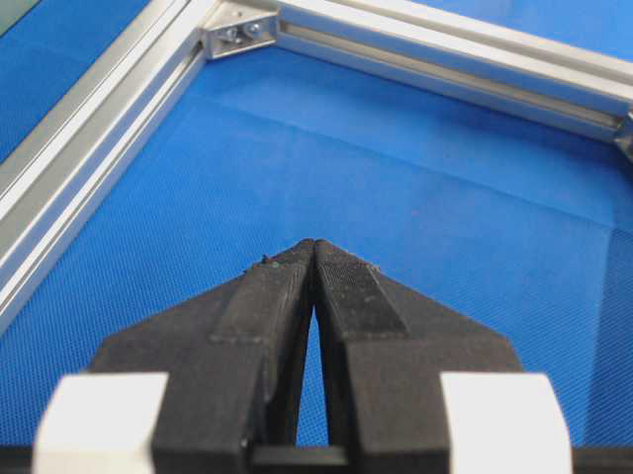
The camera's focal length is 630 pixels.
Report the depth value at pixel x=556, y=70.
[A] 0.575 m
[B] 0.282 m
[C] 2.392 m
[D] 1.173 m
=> [B]
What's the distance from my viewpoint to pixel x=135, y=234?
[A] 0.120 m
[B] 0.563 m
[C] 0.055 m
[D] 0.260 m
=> [D]
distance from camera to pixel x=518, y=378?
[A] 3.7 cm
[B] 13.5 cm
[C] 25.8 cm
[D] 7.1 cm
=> [D]
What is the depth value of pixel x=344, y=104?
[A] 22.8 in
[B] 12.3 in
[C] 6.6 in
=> [B]
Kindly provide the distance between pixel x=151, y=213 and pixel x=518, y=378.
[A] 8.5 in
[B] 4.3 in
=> [A]
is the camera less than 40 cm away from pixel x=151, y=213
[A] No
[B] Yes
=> [B]
